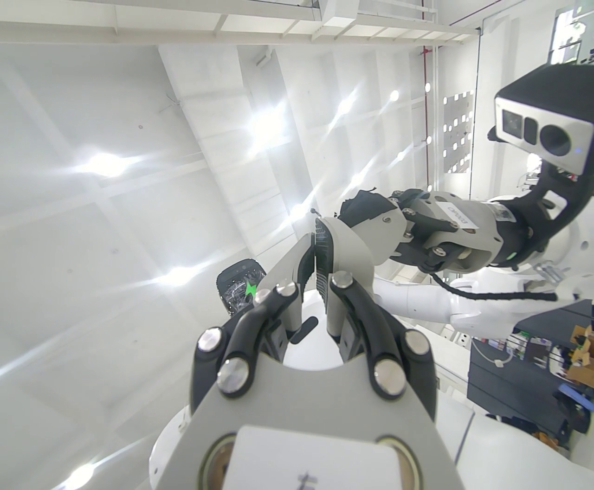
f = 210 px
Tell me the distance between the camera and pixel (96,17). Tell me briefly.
Estimated at 1.51 m.

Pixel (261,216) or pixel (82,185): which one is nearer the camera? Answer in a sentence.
That's pixel (82,185).

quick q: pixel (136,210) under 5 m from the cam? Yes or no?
yes

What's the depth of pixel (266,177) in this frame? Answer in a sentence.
That's 2.82 m.

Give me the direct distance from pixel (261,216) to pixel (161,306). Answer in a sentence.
I get 1.55 m.

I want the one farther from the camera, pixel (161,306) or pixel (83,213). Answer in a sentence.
Pixel (161,306) lies farther out.

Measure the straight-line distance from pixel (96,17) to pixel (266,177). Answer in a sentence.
That's roughly 1.84 m.

